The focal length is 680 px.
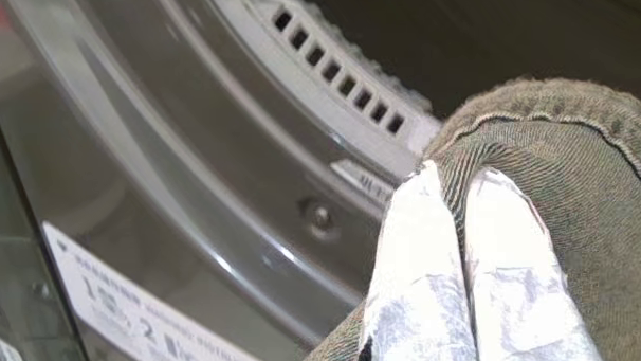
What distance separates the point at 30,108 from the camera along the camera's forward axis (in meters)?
0.397

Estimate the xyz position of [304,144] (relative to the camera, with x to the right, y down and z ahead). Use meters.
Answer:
(-0.007, -0.017, 0.325)

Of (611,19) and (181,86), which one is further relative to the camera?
(611,19)

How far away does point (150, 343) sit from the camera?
1.507 feet

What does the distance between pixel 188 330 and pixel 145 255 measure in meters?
0.053

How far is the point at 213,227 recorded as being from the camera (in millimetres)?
362

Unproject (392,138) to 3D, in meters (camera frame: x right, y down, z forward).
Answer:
(0.035, -0.020, 0.321)

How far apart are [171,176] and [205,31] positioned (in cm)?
8.1

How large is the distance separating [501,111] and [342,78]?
0.622 feet

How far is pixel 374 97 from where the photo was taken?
0.332m

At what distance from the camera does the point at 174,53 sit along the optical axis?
0.340 m

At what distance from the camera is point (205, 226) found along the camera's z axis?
362mm

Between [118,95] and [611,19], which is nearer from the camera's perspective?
[118,95]

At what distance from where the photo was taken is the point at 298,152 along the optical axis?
1.079ft

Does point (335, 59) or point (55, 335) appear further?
point (55, 335)

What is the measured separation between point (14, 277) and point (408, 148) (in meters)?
0.447

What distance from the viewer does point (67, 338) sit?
67.9 centimetres

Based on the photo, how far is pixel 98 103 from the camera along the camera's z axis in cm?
36.2

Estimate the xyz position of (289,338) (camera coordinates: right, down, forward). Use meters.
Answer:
(-0.015, 0.080, 0.351)

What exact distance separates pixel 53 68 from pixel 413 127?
182 millimetres

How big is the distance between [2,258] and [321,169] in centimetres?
40.1
